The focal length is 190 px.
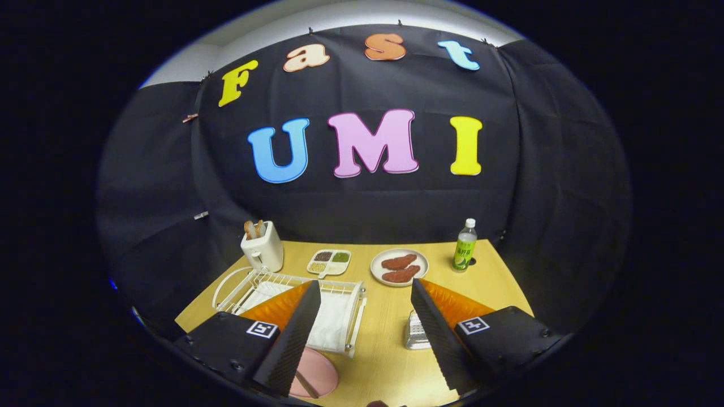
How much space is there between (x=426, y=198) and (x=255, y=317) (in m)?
0.775

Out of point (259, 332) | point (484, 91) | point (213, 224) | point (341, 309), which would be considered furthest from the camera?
point (213, 224)

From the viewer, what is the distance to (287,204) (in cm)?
82.1

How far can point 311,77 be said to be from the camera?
0.586 metres

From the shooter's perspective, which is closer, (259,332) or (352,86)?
(259,332)

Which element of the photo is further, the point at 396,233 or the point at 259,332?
the point at 396,233

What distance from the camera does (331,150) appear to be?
715mm

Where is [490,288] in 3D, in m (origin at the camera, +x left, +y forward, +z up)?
(-0.383, 0.430, -0.276)

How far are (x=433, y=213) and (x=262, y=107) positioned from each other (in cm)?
98.7

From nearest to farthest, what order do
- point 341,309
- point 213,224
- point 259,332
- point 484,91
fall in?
1. point 259,332
2. point 341,309
3. point 484,91
4. point 213,224

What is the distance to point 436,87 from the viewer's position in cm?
58.2

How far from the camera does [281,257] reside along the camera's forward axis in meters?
0.687

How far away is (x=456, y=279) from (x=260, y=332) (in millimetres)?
594

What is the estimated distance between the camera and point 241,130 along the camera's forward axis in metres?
0.685

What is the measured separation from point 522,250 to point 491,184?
1.508 feet

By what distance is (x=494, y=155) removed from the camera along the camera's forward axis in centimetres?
67.5

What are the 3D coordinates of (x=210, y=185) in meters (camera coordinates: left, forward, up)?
(0.898, 0.770, 0.165)

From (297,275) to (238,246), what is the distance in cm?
61.5

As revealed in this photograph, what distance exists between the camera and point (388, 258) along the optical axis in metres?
0.657

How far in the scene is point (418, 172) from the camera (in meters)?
0.731

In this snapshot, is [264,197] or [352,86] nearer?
[352,86]

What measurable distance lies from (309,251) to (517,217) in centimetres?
106.2

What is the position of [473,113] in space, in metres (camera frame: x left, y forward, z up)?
(-0.470, 0.610, 0.495)
